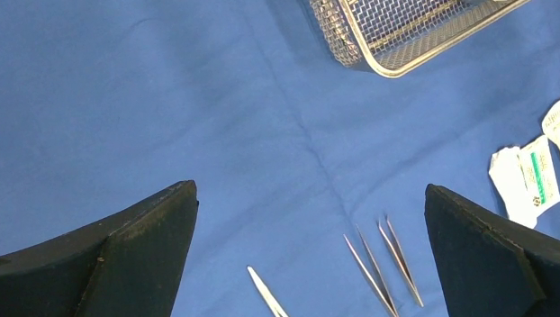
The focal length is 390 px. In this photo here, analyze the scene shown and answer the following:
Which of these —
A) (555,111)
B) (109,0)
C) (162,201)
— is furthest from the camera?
(555,111)

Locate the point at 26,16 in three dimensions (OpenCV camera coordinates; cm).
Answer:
(-17.1, -9.7, 27.4)

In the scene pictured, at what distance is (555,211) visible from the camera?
18.09 inches

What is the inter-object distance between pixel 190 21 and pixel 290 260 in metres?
0.223

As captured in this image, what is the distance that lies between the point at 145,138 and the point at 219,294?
0.148 meters

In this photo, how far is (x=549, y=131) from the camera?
433mm

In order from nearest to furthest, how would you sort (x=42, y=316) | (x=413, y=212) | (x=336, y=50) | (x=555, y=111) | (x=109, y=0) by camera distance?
(x=42, y=316) < (x=109, y=0) < (x=336, y=50) < (x=413, y=212) < (x=555, y=111)

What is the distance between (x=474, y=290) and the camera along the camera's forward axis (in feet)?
0.325

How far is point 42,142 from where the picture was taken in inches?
11.42

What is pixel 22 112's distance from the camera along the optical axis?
28.4cm

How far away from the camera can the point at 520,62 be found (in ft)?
1.334

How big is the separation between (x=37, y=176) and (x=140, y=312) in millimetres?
231

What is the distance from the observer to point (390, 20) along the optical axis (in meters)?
0.354

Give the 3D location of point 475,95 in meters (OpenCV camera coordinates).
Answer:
(0.210, -0.067, 0.395)

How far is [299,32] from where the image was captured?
331 millimetres

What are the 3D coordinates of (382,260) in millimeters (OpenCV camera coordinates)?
(104, 104, 392)

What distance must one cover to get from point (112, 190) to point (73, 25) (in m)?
0.122

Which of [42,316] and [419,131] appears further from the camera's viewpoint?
[419,131]

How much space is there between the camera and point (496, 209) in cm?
42.8

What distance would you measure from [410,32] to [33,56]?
0.310 meters

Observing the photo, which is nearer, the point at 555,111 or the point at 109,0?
the point at 109,0

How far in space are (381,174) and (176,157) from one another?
0.627 ft
